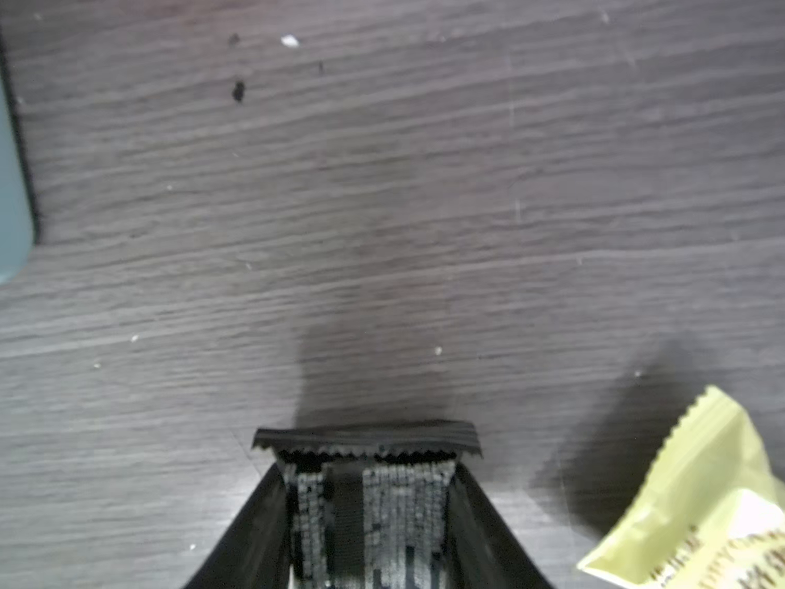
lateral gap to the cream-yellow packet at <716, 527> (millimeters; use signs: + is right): +79
